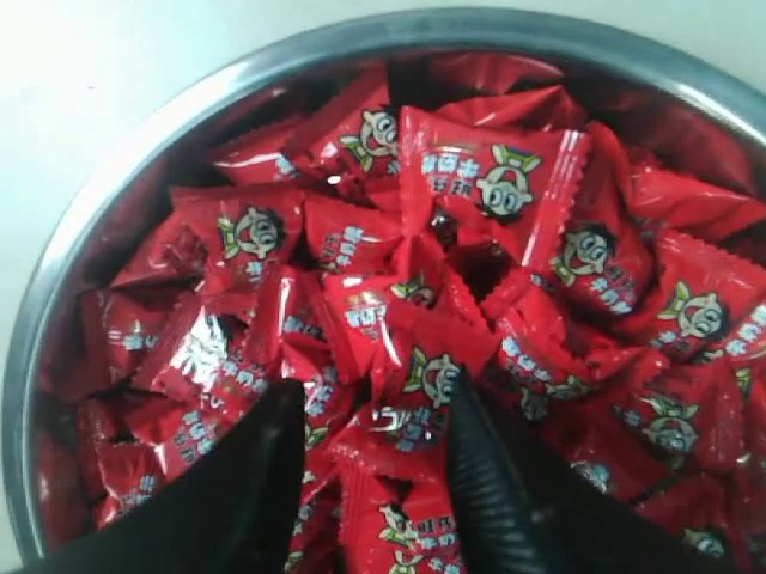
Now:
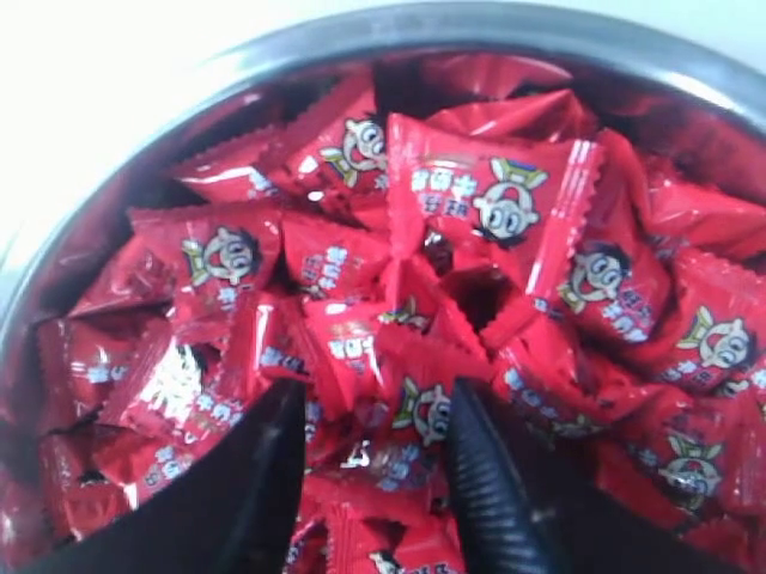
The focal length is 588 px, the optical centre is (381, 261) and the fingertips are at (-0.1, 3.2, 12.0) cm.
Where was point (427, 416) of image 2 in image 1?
[436, 381]
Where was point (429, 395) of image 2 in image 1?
[436, 362]
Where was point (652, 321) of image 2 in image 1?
[636, 295]
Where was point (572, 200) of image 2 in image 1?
[563, 183]
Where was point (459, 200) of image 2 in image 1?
[463, 181]
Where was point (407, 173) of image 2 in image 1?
[417, 159]
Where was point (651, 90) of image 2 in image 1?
[633, 88]
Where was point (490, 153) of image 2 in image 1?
[491, 140]
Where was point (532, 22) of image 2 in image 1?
[528, 26]
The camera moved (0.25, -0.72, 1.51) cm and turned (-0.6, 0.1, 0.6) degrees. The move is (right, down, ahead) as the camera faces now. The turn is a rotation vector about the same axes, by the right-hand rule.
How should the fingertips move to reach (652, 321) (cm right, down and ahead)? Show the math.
Match in image 1: (636, 295)
Lens distortion: small
With the camera's turn undone = (636, 295) rotated by (0.6, -0.1, -0.6) degrees = (635, 286)
Parallax in y = 286 - 321 = -35 px
Pixels from centre = 286 - 261 = 25 px
Depth = (focal length · move down - pixels from centre · move ahead) / parallax = (588 · (-0.72) - 25 · 1.51) / (-35) = (-423.36 - 37.75) / (-35) = -461.11 / (-35) = 13.2 cm
Right of the camera = (x - centre x) · depth / focal length = (652 - 381) · 13.2 / 588 = 6.1 cm
Down from the camera = (y - centre y) · depth / focal length = (321 - 261) · 13.2 / 588 = 1.3 cm
Offset = (right, down, depth) - fingertips = (6.1, 1.3, 13.2) - (-0.1, 3.2, 12.0) = (6.2, -1.9, 1.2) cm
Is that point where the fingertips would close? no
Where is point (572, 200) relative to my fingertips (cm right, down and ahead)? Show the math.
Match in image 1: (563, 183)
Lens distortion: small
With the camera's turn undone = (563, 183) rotated by (0.6, -0.1, -0.6) degrees = (561, 175)
Parallax in y = 175 - 200 = -25 px
Pixels from centre = 175 - 261 = -86 px
Depth = (focal length · move down - pixels from centre · move ahead) / parallax = (588 · (-0.72) - (-86) · 1.51) / (-25) = (-423.36 - (-129.86)) / (-25) = -293.5 / (-25) = 11.7 cm
Right of the camera = (x - centre x) · depth / focal length = (572 - 381) · 11.7 / 588 = 3.8 cm
Down from the camera = (y - centre y) · depth / focal length = (200 - 261) · 11.7 / 588 = -1.2 cm
Offset = (right, down, depth) - fingertips = (3.8, -1.2, 11.7) - (-0.1, 3.2, 12.0) = (3.9, -4.4, -0.3) cm
Is that point where the fingertips would close? no
